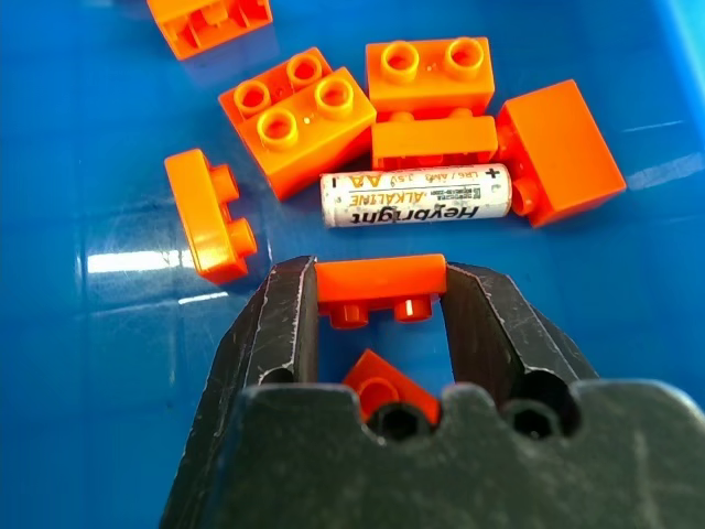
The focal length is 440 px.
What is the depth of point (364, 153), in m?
0.118
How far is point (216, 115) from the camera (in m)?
0.123
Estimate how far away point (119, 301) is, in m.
0.110
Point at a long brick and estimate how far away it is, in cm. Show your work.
Position in the image: (435, 139)
Opposite edges: (372, 144), (496, 135)
Size in the image = √((496 − 372)² + (144 − 135)²) = 124 px
Actual size ≈ 3.0 cm
Depth = focal length × actual size ÷ size in the image = 440 × 3.0 ÷ 124 = 10.6 cm
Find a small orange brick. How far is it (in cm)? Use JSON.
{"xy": [382, 284], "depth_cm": 10.0}
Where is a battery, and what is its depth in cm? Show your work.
Position in the image: (416, 195)
Opposite edges: (322, 201), (511, 190)
Size in the image = √((511 − 322)² + (201 − 190)²) = 189 px
Actual size ≈ 4.6 cm
Depth = focal length × actual size ÷ size in the image = 440 × 4.6 ÷ 189 = 10.7 cm
